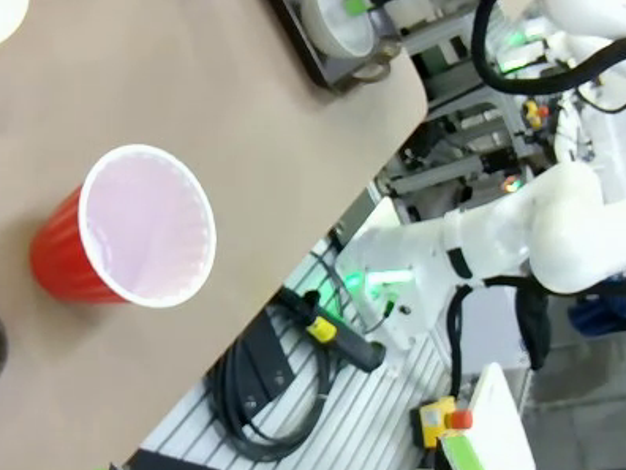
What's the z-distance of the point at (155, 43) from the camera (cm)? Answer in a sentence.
That's 49.6 cm.
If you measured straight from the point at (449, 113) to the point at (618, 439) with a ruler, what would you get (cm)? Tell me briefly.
Straight line: 238.0 cm.
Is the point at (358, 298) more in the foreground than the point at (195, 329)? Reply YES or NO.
NO
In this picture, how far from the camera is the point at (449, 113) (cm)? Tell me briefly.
About 252.5 cm.
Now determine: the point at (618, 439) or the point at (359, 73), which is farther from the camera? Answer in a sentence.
The point at (618, 439) is further.
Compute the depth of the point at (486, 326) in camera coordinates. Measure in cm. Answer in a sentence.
Its depth is about 231.4 cm.
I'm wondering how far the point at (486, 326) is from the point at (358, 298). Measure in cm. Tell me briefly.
Straight line: 159.3 cm.
